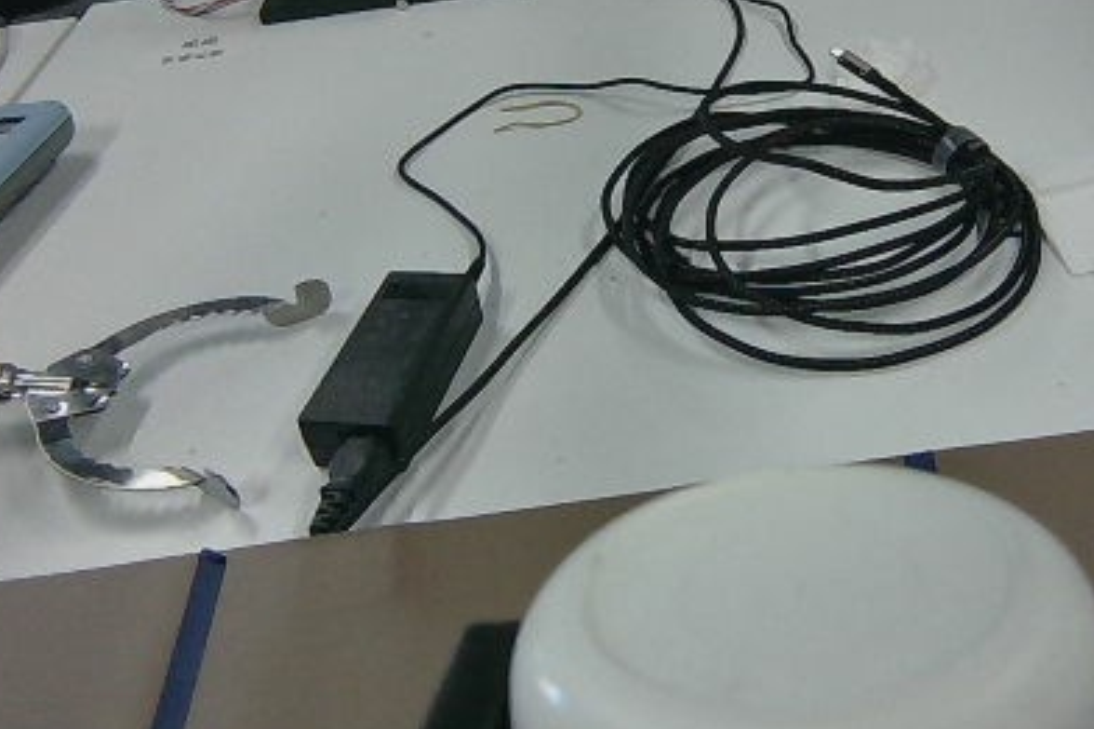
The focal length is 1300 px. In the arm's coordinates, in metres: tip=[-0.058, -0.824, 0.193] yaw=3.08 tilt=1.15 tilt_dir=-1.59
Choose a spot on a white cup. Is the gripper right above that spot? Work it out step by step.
White cup: at (813, 668)
Spot straight below the gripper: (818, 674)
Gap right in the picture ~ 0.001 m
Gap up in the picture ~ -0.032 m
Picture right, in the arm's axes = (cos(yaw), sin(yaw)) = (cos(3.08), sin(3.08)) = (-0.998, 0.062)
Picture up, in the arm's axes = (-sin(yaw), cos(yaw)) = (-0.062, -0.998)
Move = gap right * picture right + gap up * picture up = 0.001 * (-0.998, 0.062) + (-0.032) * (-0.062, -0.998) = (0.001, 0.032) m
Goal = tip + move = (-0.058, -0.824) + (0.001, 0.032) = (-0.057, -0.792) m
Distance to move = sqrt(0.001**2 + 0.032**2) = 0.032 m
Lined up (within 0.02 m)? 0.032 >= 0.02, so no
